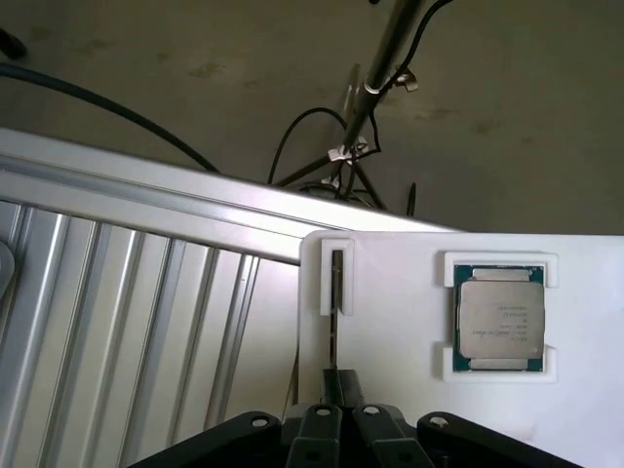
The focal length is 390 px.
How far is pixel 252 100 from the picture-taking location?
1082 mm

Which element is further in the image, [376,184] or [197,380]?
[376,184]

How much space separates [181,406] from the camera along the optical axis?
0.662 feet

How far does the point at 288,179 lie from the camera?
0.787 metres

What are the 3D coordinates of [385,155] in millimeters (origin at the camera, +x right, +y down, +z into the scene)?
(210, -235, 1086)

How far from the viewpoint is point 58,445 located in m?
0.198

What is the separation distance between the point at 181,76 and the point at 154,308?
1046 mm

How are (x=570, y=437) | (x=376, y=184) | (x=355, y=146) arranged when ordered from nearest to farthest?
(x=570, y=437) < (x=355, y=146) < (x=376, y=184)

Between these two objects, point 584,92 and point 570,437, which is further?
point 584,92

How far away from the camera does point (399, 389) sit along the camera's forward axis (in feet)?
0.647

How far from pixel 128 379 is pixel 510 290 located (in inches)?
7.91

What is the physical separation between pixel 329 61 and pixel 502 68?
1.689 ft

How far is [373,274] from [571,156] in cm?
120.0

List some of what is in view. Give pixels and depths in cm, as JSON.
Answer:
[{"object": "CPU chip", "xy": [500, 317], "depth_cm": 18.6}, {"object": "white tray", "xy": [400, 381], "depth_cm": 19.7}, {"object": "ram", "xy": [335, 292], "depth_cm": 18.2}]

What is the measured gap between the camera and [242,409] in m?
0.203

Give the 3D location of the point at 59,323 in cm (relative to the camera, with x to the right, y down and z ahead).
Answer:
(-13.2, 4.5, 20.0)

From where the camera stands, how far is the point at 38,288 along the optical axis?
0.200 m

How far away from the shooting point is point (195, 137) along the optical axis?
1.066 m
